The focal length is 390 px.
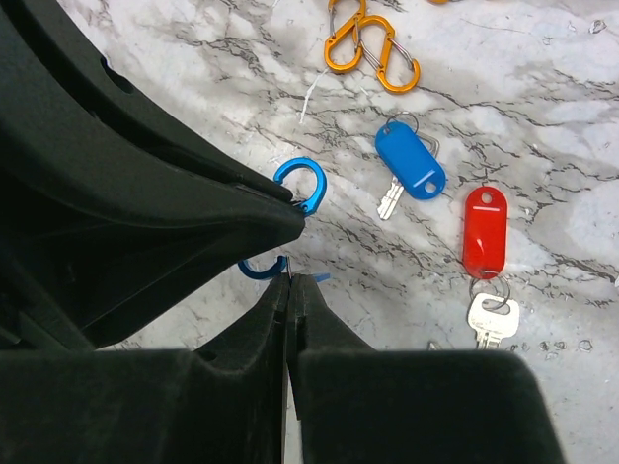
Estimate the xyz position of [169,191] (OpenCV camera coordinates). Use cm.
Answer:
(-2.9, -0.9, 8.1)

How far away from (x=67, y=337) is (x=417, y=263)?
16.7 centimetres

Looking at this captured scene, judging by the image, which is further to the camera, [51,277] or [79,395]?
[51,277]

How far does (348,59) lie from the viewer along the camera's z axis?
0.752 ft

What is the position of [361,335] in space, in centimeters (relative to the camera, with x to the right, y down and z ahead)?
(2.9, 5.7, 21.5)

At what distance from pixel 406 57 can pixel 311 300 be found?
0.559ft

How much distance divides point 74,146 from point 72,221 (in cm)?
1.8

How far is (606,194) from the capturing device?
195 mm

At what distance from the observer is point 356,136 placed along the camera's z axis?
22.4 cm

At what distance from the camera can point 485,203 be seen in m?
0.203

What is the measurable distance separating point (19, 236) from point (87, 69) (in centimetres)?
3.3

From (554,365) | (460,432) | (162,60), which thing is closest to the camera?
(460,432)

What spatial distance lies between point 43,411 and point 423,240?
200 millimetres

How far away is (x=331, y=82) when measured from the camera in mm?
230

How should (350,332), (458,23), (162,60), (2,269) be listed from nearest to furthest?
(2,269) < (350,332) < (458,23) < (162,60)

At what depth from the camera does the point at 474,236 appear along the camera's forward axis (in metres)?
0.201

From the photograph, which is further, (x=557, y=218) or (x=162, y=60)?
(x=162, y=60)

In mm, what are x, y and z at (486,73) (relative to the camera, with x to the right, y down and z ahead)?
(97, -87, 212)

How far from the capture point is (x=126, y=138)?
8.2 centimetres

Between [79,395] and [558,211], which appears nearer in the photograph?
[79,395]

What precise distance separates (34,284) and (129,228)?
0.094 ft

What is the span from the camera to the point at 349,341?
8.2 cm

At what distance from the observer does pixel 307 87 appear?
233 millimetres
